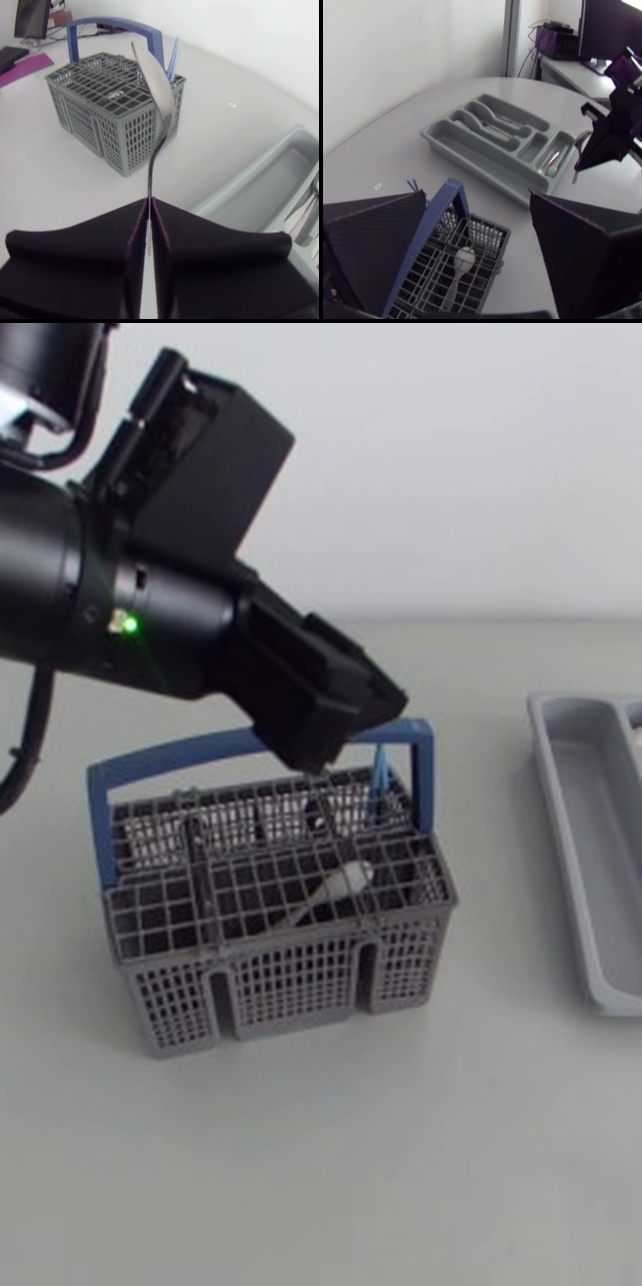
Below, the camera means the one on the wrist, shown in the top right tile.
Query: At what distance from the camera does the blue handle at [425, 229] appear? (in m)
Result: Looks like 0.165m.
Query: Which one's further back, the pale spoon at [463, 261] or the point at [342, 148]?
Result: The point at [342, 148], I'd say.
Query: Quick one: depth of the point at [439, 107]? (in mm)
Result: I'd estimate 709mm.
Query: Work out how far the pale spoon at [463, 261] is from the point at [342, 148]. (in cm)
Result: About 56.4cm apart.
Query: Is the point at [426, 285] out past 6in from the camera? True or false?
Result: true
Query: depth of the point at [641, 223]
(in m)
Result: The depth is 0.040m.
